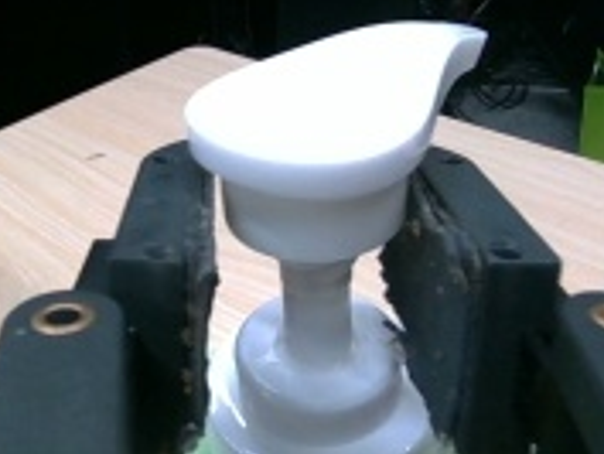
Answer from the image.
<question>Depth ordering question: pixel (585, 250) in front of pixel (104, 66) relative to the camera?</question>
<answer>yes</answer>
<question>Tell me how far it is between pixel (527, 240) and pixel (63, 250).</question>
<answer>about 44.9 cm</answer>
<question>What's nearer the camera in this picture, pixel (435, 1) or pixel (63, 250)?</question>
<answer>pixel (63, 250)</answer>
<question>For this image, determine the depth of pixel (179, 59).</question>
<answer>about 75.7 cm</answer>
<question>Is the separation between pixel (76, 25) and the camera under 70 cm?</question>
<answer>no</answer>
